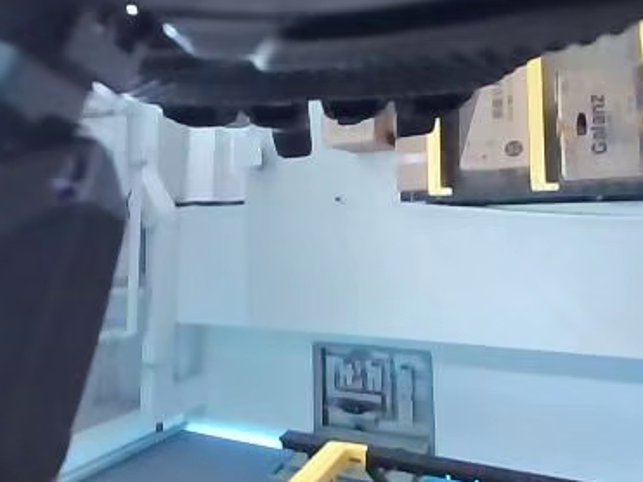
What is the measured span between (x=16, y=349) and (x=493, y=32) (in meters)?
0.060

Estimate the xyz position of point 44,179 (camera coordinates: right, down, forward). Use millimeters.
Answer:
(-28, -6, 51)

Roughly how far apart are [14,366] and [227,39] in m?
0.041

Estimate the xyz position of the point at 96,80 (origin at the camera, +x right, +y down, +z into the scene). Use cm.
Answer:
(-2.6, -1.8, 5.7)

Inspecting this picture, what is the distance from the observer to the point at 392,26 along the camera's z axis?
0.181 feet

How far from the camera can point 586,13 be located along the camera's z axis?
5.7 centimetres

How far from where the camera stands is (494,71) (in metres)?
0.070

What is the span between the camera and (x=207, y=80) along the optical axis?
0.065m

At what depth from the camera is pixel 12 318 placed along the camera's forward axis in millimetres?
50

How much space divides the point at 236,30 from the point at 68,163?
2.3 centimetres

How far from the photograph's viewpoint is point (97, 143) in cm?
5.9

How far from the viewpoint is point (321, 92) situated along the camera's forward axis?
7.3cm

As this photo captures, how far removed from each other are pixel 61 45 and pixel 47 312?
0.028m

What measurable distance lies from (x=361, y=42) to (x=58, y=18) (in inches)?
1.26

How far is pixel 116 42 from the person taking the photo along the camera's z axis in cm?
5.4

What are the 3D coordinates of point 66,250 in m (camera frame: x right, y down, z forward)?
(-0.027, 0.001, 0.054)

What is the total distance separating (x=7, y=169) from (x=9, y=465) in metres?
0.030

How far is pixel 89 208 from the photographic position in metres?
0.056
